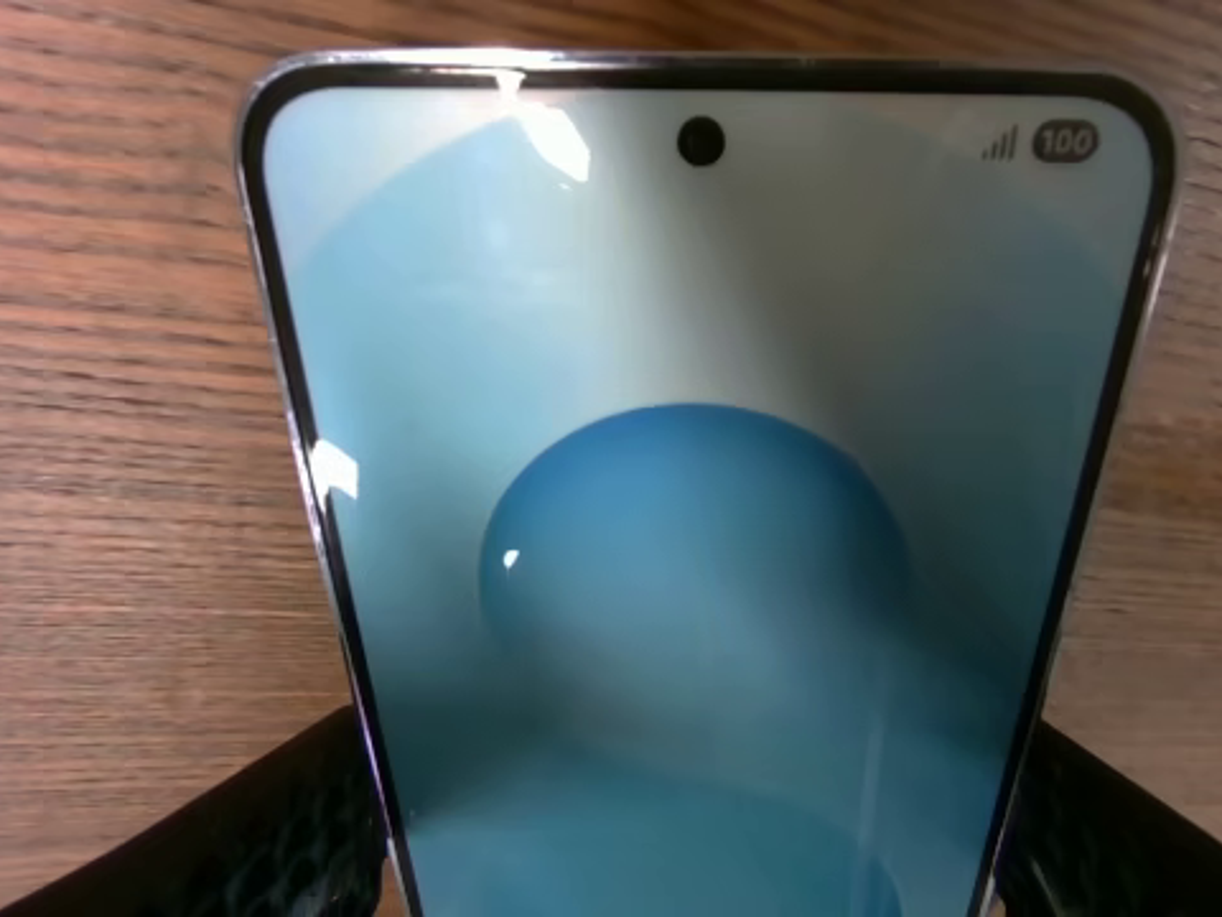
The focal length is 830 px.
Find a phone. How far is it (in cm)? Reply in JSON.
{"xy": [709, 304], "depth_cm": 6.1}
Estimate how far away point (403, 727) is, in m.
0.078
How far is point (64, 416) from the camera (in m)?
0.086
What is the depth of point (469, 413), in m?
0.065
